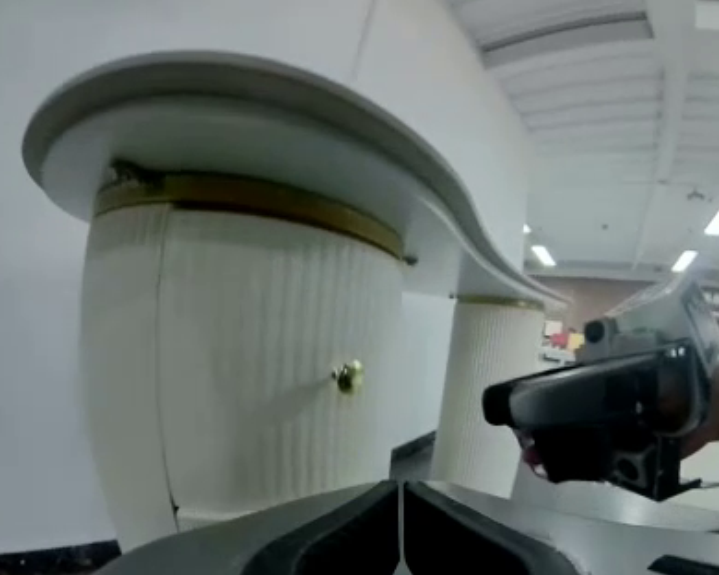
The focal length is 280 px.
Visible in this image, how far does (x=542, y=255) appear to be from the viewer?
4875 mm

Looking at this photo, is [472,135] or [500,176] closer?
[472,135]

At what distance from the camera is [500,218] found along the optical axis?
1.81m

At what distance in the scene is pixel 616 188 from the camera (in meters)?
2.54

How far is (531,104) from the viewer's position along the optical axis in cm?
197.3

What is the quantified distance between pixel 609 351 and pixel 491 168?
1876 mm

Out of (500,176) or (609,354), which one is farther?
(500,176)

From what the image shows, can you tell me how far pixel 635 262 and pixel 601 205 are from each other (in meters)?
2.62

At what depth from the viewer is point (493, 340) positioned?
684 mm

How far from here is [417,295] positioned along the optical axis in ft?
3.75

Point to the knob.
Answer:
(347, 376)

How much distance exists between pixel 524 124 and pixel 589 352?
293.1 cm

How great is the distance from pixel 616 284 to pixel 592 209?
297.3 cm

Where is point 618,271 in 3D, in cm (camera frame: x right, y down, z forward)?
(555.7, -62.1, 466.8)

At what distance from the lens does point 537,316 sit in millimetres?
679

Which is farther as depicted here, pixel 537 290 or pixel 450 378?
pixel 450 378

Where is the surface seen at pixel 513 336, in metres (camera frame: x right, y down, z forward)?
(0.411, 0.120, 0.668)

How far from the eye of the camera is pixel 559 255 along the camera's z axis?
537.4cm
